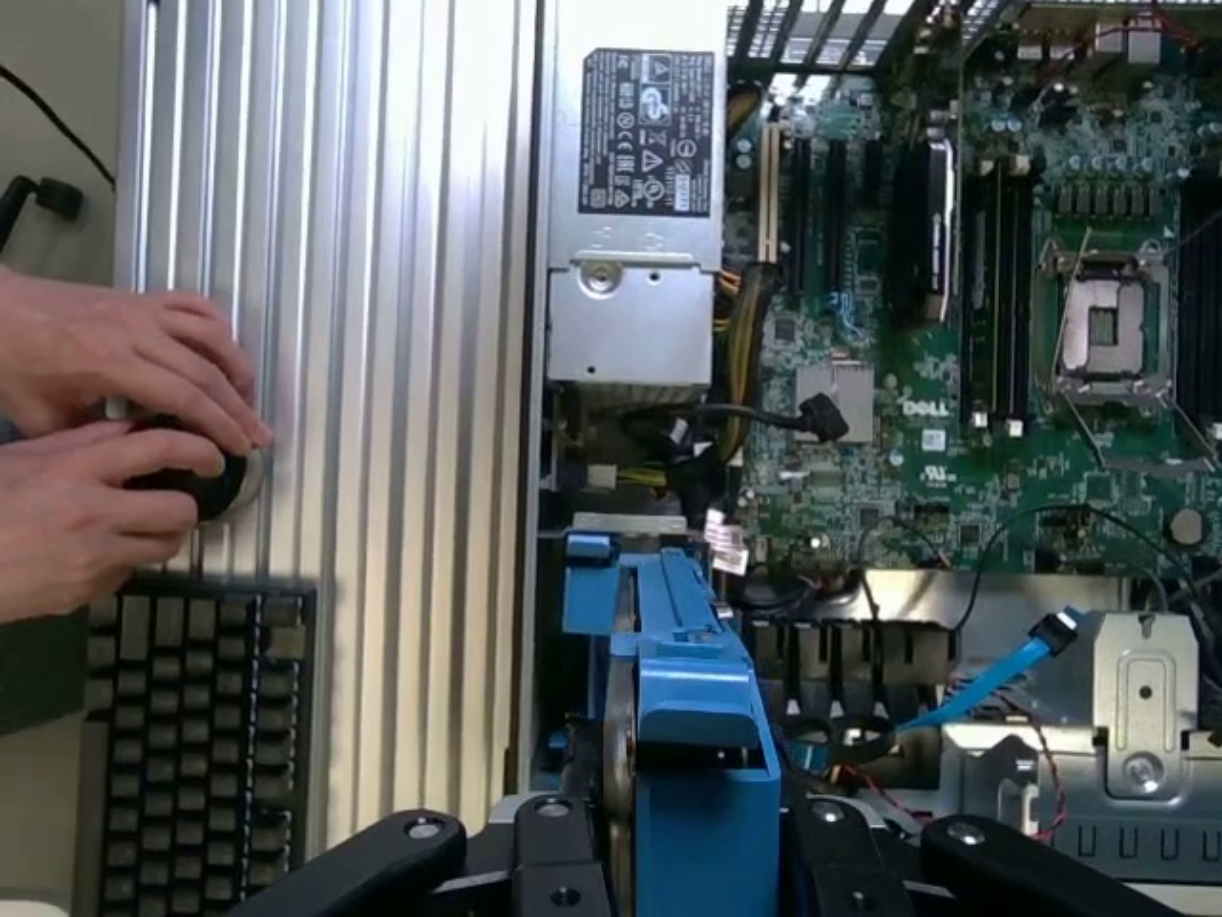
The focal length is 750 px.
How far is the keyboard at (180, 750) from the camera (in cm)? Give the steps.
True span: about 12.4 cm
Edge pixels: (83, 745), (306, 757)
Span in pixels = sqrt((306 - 83)^2 + (757 - 745)^2) = 223 px
Distance = focal length * true span / span in pixels = 750 * 12.4 / 223 = 41.7 cm
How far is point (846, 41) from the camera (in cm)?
40.9
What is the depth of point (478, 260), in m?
0.46
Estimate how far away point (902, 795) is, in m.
0.35
